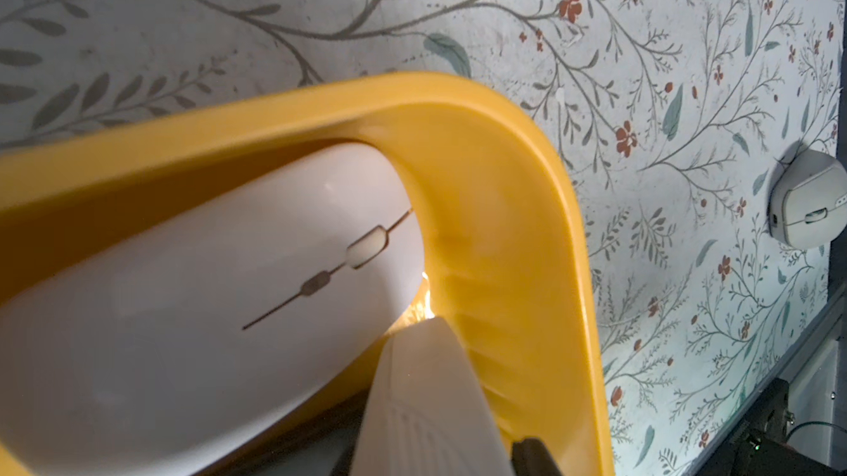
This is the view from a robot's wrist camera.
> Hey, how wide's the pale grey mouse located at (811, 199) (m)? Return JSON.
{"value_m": 0.067}
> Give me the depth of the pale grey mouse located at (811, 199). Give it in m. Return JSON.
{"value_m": 0.335}
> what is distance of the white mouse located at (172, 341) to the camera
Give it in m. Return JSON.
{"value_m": 0.095}
